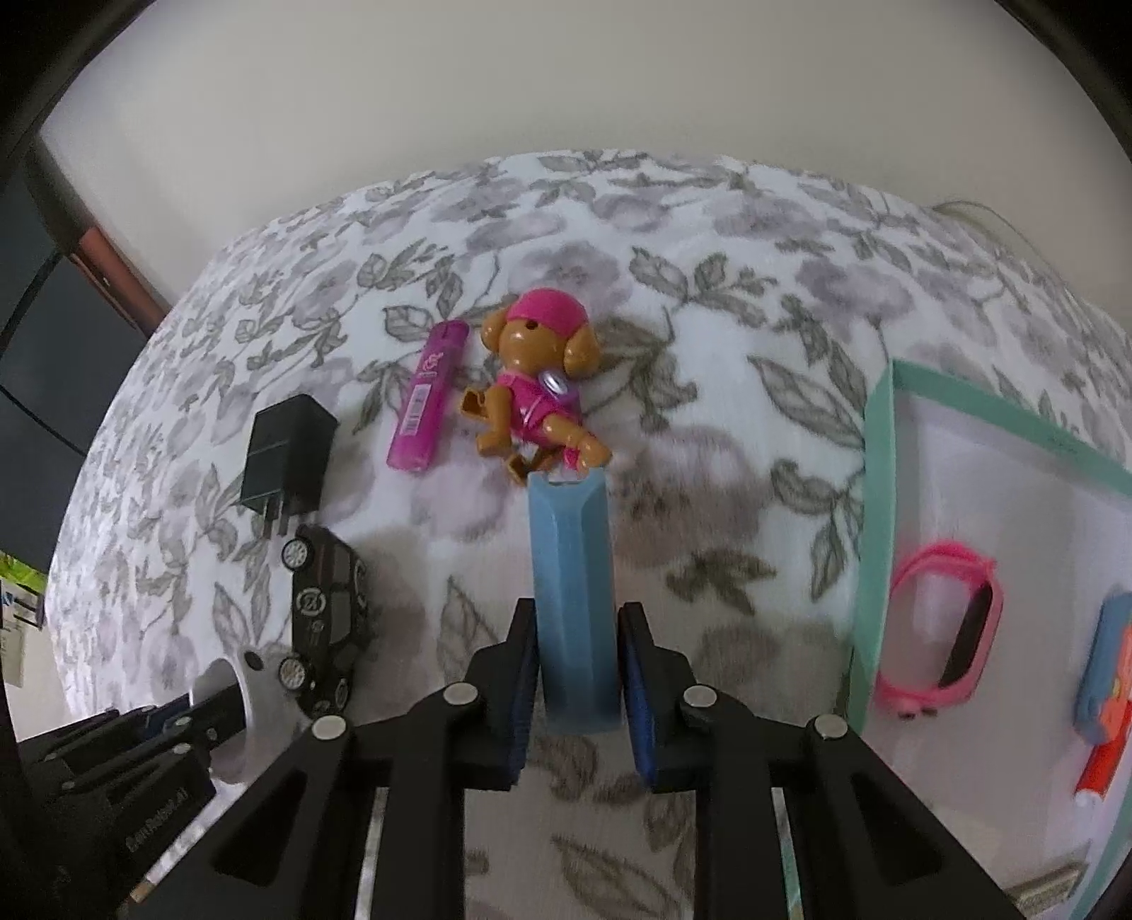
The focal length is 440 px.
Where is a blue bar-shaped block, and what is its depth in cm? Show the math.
Pixel: (575, 614)
Endpoints: (535, 605), (614, 599)
Size in pixels = √((614 - 535)² + (605 - 599)²) = 79 px
True size ≈ 1.9 cm
Distance from the camera = focal length × true size / size in pixels = 440 × 1.9 / 79 = 10.6 cm
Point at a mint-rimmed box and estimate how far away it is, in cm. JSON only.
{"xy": [925, 432], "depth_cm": 13.7}
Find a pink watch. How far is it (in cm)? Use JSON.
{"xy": [945, 557], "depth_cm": 10.7}
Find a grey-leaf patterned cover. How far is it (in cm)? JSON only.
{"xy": [748, 299], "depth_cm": 18.3}
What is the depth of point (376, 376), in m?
0.21
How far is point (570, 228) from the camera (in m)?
0.23
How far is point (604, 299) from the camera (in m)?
0.20
